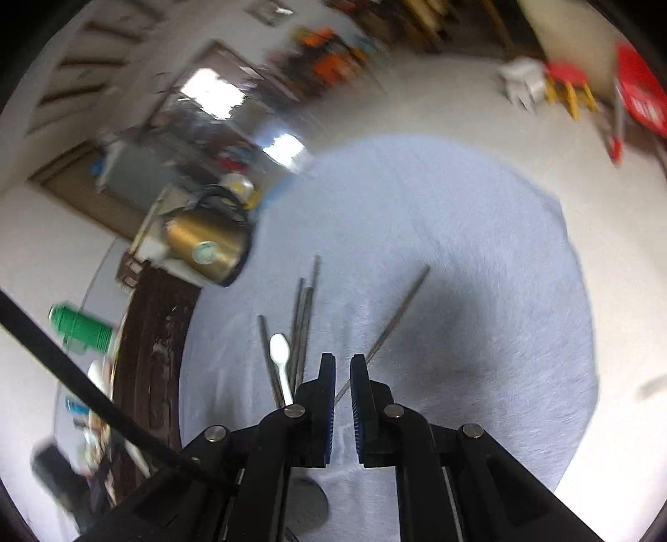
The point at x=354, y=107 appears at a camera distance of 2.091 m.
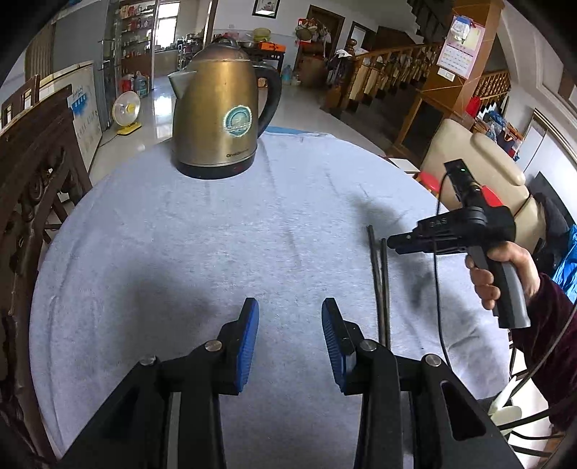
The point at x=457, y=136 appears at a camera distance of 1.216 m.
